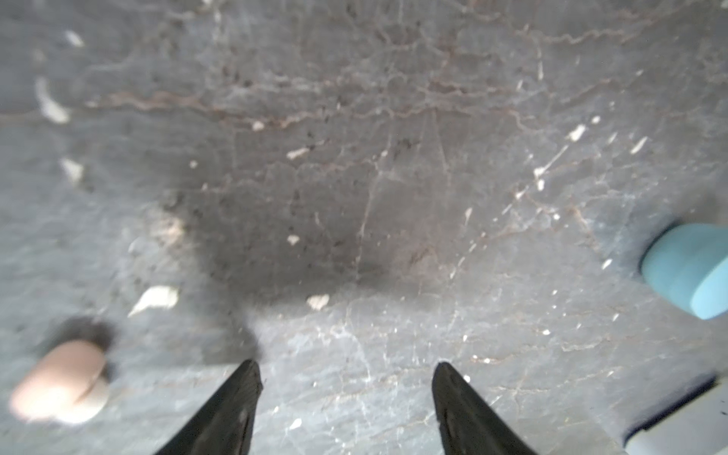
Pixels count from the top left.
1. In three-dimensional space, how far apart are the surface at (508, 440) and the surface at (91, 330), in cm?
12.0
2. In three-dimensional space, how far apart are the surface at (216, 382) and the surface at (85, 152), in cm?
8.5
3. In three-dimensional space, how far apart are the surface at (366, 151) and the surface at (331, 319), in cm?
6.3
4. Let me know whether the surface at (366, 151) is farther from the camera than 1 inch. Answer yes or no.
yes
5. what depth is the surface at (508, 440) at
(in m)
0.059
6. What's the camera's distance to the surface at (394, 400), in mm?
140
